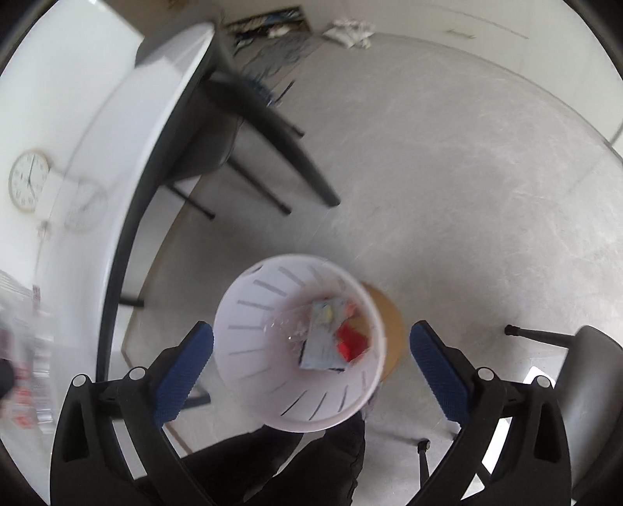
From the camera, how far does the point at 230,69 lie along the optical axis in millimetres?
330

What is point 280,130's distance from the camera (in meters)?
0.507

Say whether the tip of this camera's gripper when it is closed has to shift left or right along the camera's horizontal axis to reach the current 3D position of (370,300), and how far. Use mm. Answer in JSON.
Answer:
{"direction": "right", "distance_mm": 69}

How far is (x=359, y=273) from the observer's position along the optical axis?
82.5cm

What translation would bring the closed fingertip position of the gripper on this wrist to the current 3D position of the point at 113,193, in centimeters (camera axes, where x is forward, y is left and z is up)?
(2.9, 17.9, 9.4)

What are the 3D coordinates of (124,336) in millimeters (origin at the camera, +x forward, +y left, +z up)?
(1243, 1306, -560)

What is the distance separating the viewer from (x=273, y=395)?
35.2 centimetres

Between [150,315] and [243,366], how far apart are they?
1176 millimetres

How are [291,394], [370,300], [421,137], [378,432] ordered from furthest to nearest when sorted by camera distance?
[421,137] > [378,432] > [291,394] > [370,300]

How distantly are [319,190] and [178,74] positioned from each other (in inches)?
24.64

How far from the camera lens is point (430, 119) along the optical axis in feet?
2.829

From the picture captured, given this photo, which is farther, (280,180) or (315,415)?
(280,180)

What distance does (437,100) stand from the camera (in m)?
0.870

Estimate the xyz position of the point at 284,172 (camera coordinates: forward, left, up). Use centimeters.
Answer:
(104.2, 11.9, 38.2)

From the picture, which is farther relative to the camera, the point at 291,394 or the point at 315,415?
the point at 291,394

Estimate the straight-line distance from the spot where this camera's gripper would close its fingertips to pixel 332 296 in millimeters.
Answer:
355

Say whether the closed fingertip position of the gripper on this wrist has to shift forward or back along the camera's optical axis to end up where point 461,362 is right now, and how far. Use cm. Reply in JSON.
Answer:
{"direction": "back", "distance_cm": 5.8}

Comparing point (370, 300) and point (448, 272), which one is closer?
point (370, 300)

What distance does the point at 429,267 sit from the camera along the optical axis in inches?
29.30

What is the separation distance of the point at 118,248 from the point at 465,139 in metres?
1.154

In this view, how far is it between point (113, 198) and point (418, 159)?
98.1 cm

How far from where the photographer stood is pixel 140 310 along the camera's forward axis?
121.6cm

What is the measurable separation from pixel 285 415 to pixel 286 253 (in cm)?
68.8

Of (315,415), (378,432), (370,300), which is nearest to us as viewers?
(370,300)

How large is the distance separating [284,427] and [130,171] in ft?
1.147

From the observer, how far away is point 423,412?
2.059ft

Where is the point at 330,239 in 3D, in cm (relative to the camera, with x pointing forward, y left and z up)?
(89.1, -7.5, 6.3)
